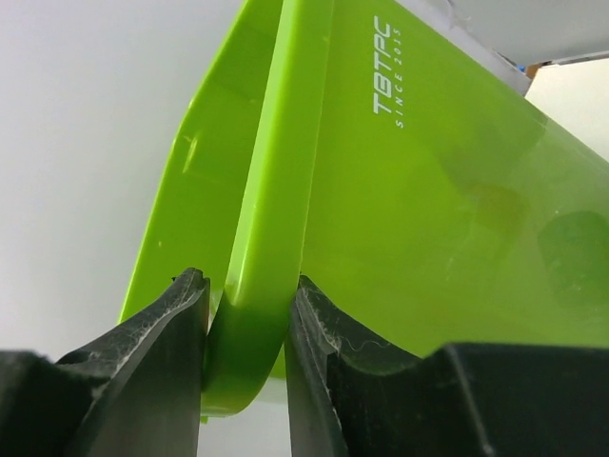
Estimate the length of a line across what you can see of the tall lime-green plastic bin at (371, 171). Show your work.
Actual size ~ 38.7 cm
Opposite edges: (149, 221), (592, 152)
Size in the image = sqrt((592 - 149)**2 + (221 - 152)**2) = 448 px
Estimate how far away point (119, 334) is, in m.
0.086
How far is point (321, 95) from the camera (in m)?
0.163
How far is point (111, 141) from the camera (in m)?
0.472
